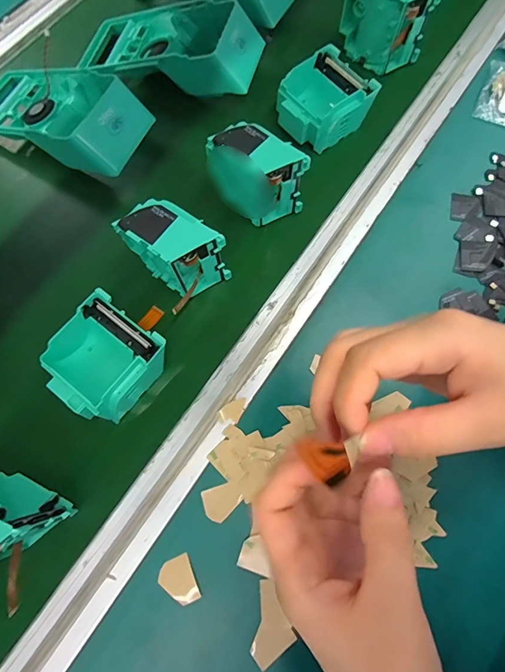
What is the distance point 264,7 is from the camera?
37.9cm

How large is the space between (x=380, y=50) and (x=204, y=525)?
47.2 cm

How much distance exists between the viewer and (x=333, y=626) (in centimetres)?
16.0

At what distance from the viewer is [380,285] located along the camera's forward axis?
0.328m

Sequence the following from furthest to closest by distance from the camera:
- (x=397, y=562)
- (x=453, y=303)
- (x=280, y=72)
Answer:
1. (x=280, y=72)
2. (x=453, y=303)
3. (x=397, y=562)

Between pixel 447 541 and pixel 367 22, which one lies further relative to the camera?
pixel 367 22

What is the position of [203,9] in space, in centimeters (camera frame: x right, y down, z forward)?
(-5.0, -33.2, 37.3)

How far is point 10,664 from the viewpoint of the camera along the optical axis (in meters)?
0.267

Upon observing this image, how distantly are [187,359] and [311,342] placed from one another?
4.33 inches

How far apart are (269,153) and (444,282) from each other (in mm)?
185

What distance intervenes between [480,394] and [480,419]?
0.40 inches

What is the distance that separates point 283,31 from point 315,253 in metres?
0.316

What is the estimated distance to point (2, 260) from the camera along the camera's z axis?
15.14 inches

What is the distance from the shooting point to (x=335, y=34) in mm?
391

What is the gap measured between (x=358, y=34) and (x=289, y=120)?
134 millimetres

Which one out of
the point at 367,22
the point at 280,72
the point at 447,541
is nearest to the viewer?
the point at 447,541

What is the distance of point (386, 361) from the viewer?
0.157 metres

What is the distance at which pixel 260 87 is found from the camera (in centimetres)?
40.1

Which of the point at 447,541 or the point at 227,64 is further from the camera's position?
the point at 227,64

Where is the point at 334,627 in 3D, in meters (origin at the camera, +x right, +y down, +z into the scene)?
(0.034, 0.119, 0.160)

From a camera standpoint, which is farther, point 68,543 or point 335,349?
point 68,543

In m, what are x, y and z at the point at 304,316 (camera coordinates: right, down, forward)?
(0.045, -0.017, 0.321)

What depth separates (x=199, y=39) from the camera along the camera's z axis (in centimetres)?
39.2
